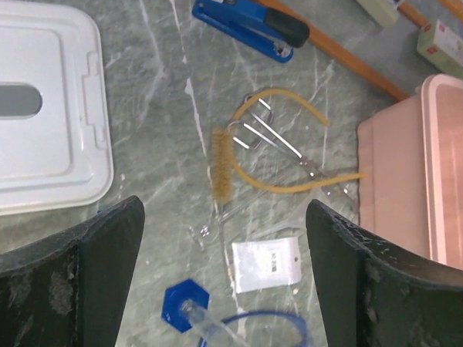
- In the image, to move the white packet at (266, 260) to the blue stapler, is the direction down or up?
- Up.
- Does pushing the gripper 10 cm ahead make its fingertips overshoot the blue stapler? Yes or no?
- No.
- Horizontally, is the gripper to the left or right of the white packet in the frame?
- Left.
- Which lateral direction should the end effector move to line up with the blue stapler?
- Right.
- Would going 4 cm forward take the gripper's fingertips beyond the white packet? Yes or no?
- No.
